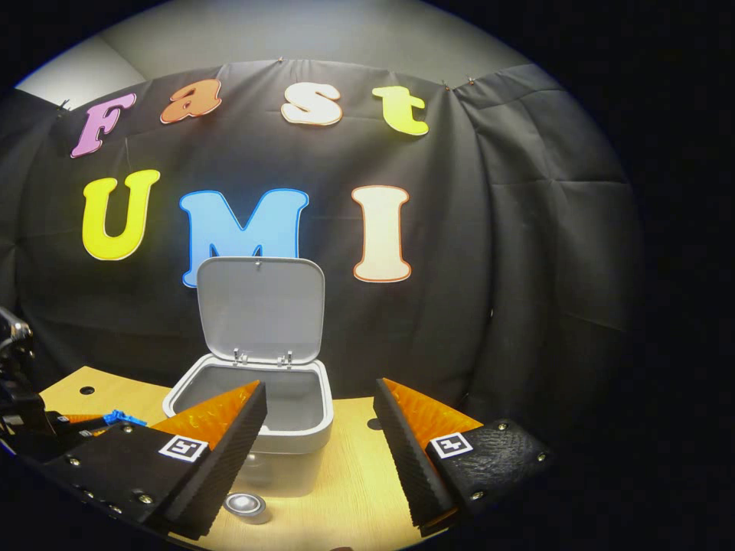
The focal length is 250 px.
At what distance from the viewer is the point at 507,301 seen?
28.19 inches

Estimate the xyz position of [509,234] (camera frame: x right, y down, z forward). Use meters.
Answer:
(0.487, -0.155, 0.724)

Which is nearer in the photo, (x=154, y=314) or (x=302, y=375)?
(x=302, y=375)

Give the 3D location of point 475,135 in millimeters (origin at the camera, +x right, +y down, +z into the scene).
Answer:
(481, -643, 787)

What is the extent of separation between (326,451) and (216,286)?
475 millimetres

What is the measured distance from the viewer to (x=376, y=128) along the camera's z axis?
65.5 centimetres

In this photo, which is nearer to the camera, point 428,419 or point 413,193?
point 428,419

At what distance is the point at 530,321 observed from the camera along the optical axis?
64.0cm

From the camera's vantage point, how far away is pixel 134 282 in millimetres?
443

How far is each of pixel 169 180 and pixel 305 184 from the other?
0.386 m

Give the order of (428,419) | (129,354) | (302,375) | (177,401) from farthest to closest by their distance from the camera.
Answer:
1. (129,354)
2. (302,375)
3. (177,401)
4. (428,419)

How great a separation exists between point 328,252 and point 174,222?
43.6cm

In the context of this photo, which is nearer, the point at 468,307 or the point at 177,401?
the point at 177,401

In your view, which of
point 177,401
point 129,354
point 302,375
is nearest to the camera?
point 177,401

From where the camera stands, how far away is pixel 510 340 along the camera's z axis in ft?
2.249

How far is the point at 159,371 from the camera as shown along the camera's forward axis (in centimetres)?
49.7

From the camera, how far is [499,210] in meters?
0.752

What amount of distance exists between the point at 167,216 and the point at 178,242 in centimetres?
9.4

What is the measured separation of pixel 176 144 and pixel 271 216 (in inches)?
15.89

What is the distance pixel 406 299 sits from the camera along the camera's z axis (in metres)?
0.719

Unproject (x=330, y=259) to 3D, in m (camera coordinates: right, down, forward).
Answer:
(-0.096, -0.047, 0.638)

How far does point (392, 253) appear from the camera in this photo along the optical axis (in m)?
0.692

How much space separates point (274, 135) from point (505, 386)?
1.133m
